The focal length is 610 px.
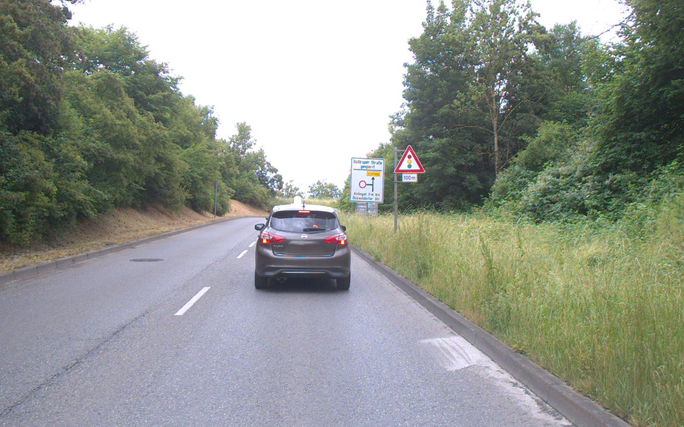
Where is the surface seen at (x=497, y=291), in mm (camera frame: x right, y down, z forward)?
(1878, 894, 7312)

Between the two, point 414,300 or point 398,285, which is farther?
point 398,285

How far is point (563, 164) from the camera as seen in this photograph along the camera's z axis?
23.0 meters

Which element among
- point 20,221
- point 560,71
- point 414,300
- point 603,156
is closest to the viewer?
point 414,300

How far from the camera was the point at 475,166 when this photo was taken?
134ft

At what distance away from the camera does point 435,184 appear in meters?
35.4

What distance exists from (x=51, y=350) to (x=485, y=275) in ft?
17.3

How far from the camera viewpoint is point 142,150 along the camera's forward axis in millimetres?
22403

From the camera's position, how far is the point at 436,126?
36.0m

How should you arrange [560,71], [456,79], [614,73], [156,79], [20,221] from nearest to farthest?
[20,221], [614,73], [156,79], [456,79], [560,71]

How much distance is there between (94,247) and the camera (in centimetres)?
1718

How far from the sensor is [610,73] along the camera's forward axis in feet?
68.3

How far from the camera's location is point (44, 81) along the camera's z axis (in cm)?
1696

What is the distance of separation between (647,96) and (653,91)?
0.20m

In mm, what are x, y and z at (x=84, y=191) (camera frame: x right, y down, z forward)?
(-7886, -645, 18563)

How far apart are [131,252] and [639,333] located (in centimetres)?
1574

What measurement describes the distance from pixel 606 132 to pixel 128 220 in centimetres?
2028

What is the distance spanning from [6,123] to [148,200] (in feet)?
60.1

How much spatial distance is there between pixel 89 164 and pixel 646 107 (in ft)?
57.8

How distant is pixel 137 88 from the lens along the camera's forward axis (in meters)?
29.6

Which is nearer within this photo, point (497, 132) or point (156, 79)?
point (156, 79)

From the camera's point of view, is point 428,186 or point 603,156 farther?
point 428,186

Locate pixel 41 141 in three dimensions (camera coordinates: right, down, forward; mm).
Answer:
(-8388, -1916, 16861)
